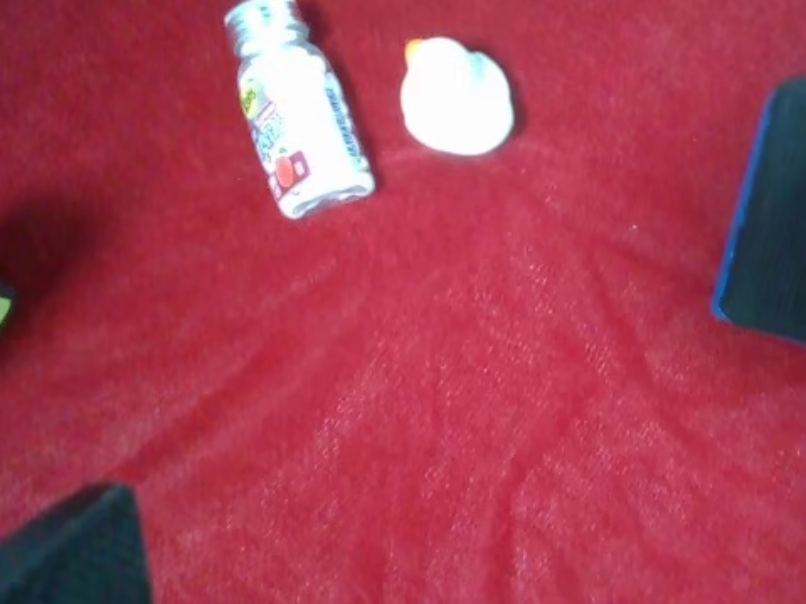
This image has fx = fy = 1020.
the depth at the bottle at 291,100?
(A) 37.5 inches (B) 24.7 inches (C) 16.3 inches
C

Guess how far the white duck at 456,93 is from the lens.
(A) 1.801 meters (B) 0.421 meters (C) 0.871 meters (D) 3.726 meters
B

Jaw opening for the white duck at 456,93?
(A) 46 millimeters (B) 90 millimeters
A

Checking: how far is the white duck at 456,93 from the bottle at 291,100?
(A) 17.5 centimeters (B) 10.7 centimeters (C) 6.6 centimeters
C

